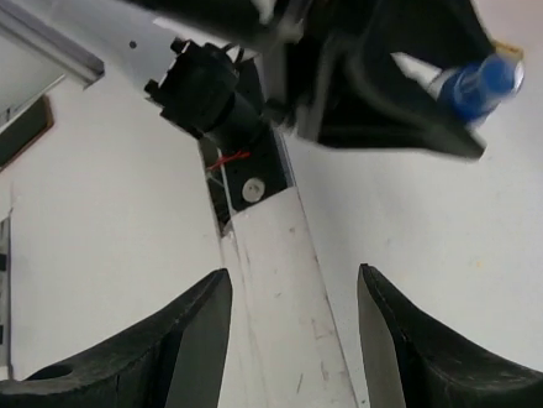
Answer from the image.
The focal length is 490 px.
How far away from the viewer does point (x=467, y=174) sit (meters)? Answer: The camera sees point (x=467, y=174) at a depth of 0.432 m.
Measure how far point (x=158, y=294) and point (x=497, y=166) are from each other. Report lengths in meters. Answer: The 3D distance between point (x=158, y=294) and point (x=497, y=166) comes to 0.405 m.
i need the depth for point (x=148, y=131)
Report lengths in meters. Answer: Point (x=148, y=131) is at a depth of 0.703 m.
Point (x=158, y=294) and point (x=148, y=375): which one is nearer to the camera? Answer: Weighing point (x=158, y=294) against point (x=148, y=375) for camera distance, the nearer is point (x=148, y=375).
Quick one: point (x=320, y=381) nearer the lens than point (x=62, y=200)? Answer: Yes
